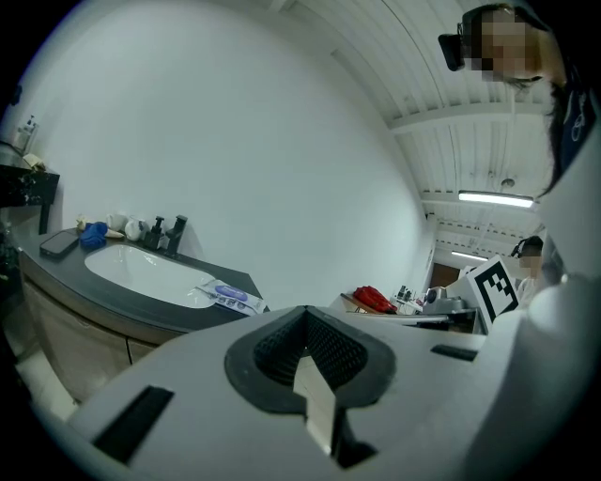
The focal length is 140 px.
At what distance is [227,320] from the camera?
33.5 cm

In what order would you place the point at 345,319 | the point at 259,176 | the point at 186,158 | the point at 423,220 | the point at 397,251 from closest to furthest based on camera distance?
the point at 345,319 < the point at 186,158 < the point at 259,176 < the point at 397,251 < the point at 423,220

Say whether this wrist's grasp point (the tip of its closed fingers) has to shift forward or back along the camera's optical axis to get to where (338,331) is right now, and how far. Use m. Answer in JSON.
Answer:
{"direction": "back", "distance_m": 0.039}

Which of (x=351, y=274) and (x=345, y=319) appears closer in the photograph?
(x=345, y=319)

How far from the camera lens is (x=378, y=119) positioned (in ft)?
4.120

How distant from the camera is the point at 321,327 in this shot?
0.085m

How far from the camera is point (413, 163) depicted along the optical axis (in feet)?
6.121

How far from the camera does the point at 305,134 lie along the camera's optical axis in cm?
80.3

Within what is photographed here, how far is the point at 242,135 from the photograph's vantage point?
1.990 ft

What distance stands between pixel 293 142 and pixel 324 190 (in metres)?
0.379

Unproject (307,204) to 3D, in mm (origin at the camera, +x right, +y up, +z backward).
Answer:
(35, 230, -905)

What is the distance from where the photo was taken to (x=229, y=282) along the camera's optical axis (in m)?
0.561

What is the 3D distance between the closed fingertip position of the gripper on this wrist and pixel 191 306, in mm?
392

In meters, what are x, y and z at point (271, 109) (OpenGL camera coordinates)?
(-0.178, 0.767, -0.649)

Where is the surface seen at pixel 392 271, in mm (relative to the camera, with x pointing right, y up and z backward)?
(1402, -508, -1963)

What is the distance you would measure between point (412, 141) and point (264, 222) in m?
2.347

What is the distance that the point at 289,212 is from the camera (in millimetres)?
843

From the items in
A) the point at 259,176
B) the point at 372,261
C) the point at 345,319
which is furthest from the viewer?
the point at 372,261

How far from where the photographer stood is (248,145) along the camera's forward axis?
0.634m

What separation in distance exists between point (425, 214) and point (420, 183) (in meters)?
1.235

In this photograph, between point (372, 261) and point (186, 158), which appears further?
point (372, 261)

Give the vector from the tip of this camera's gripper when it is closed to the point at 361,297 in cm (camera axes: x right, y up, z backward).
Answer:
(55.3, -49.9, -112.6)

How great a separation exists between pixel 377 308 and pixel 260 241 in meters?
1.103

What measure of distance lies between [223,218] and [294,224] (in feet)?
1.346

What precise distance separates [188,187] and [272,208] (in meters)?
0.442

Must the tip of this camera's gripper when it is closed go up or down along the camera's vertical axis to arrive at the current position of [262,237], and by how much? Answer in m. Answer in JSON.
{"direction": "up", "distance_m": 0.066}
